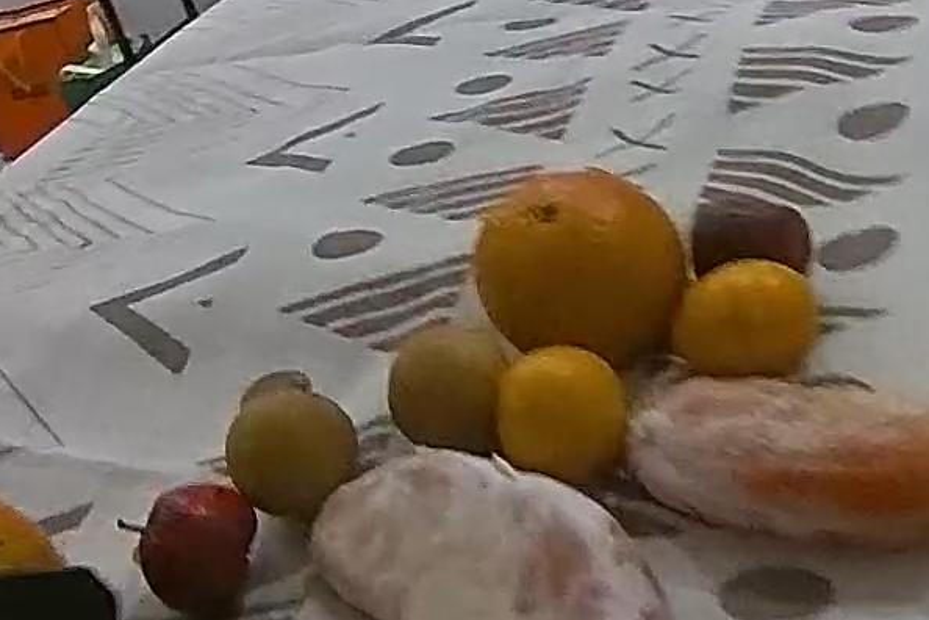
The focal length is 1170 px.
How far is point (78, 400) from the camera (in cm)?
28.1
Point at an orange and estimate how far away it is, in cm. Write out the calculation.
Position in the image: (577, 262)
Endpoints: (476, 245), (684, 280)
Size in pixels = sqrt((684 - 476)^2 + (280 - 245)^2) = 211 px
True size ≈ 4.3 cm
Depth = focal length * true size / size in pixels = 1170 * 4.3 / 211 = 23.8 cm
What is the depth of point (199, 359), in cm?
28.1
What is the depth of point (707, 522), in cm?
20.3
